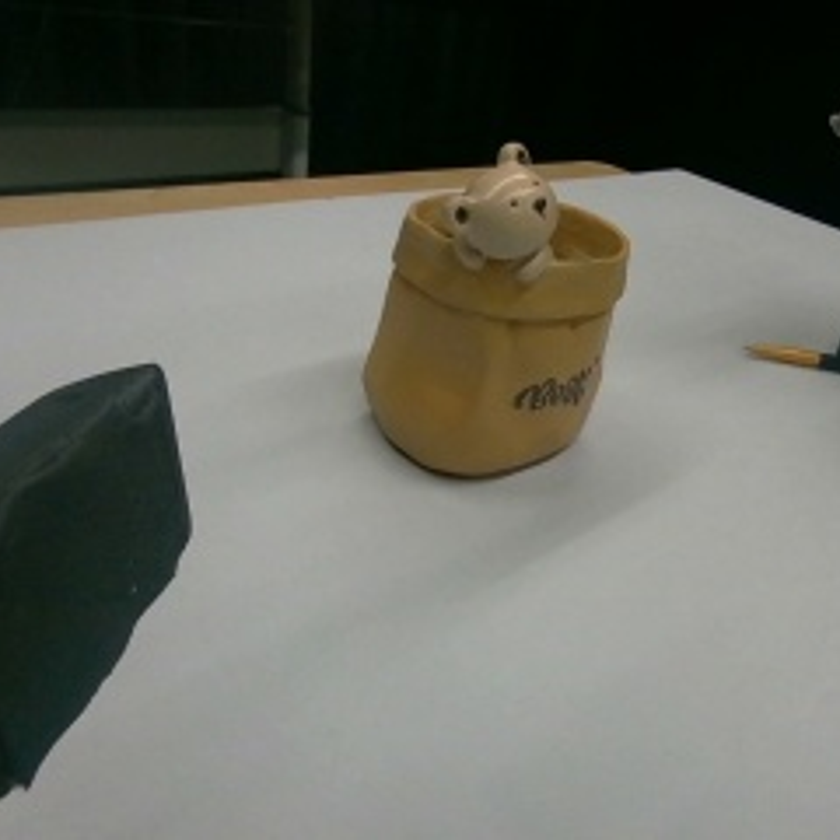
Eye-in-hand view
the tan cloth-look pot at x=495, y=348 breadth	7.5 centimetres
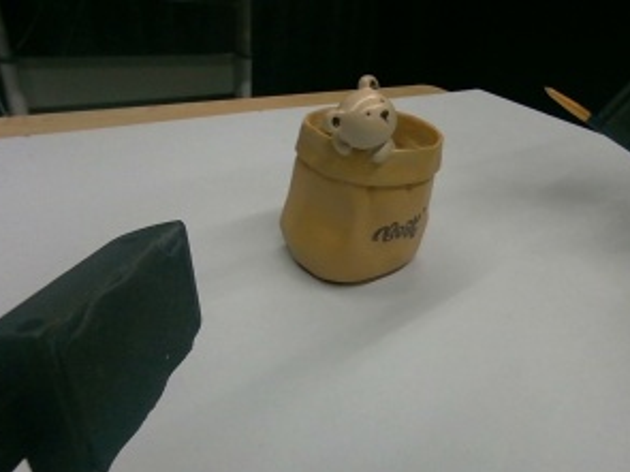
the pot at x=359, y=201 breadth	7.6 centimetres
